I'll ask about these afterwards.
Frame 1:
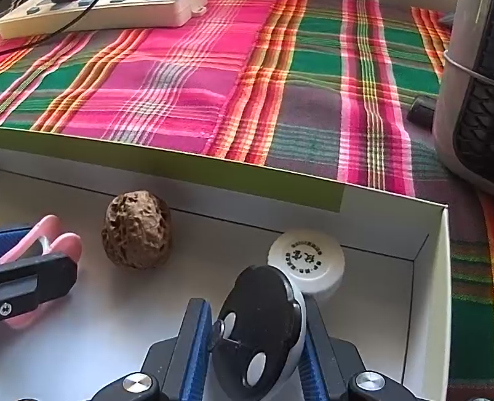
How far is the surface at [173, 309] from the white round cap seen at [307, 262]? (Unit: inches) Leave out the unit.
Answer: 2.1
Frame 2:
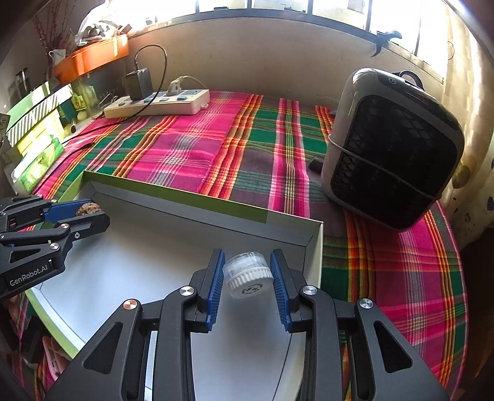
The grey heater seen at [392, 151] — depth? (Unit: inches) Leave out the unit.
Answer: 4.1
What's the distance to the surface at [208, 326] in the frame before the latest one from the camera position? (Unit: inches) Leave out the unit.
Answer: 4.4
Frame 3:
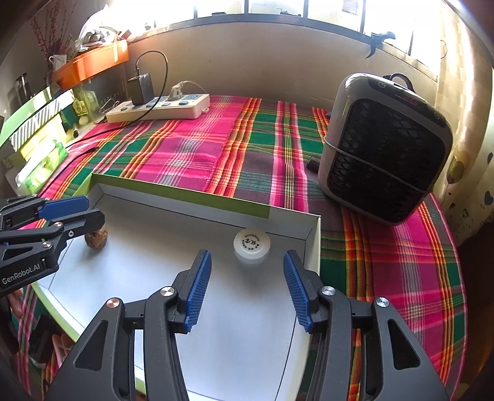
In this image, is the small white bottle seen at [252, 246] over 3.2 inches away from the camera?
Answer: Yes.
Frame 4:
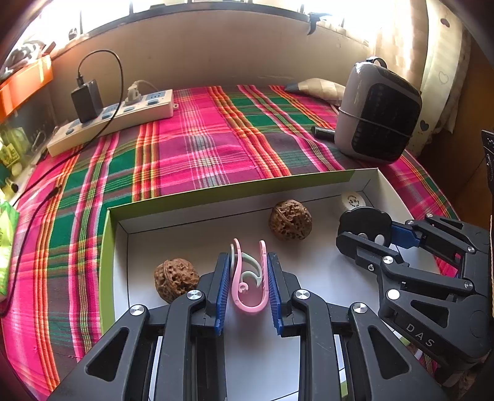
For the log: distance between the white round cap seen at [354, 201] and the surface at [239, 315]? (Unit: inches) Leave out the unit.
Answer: 5.2
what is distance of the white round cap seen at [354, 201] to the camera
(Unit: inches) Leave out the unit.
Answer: 5.9
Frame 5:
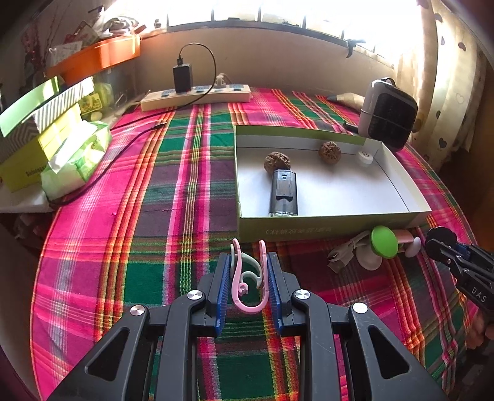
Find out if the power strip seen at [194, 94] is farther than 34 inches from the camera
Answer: No.
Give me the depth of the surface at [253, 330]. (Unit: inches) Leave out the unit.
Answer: 4.6
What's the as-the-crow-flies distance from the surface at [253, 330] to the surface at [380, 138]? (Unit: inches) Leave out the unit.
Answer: 14.9
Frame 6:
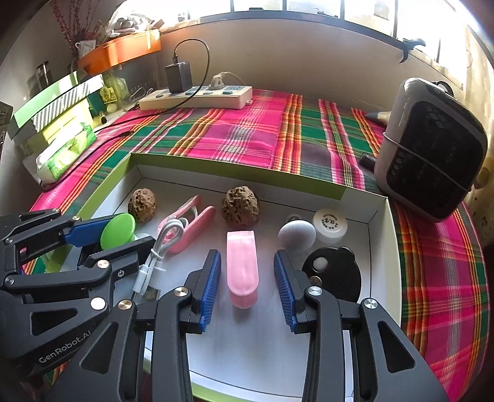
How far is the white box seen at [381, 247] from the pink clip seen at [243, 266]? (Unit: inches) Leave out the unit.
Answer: 4.1
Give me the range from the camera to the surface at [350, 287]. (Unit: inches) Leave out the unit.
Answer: 3.5
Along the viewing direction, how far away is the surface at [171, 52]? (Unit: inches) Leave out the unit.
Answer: 15.7
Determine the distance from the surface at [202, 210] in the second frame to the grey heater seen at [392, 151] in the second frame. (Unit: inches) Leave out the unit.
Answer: 6.0
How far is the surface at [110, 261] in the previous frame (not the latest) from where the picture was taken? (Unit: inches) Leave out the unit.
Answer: 5.5
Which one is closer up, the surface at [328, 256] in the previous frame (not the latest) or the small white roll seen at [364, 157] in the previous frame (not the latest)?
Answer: surface at [328, 256] in the previous frame (not the latest)
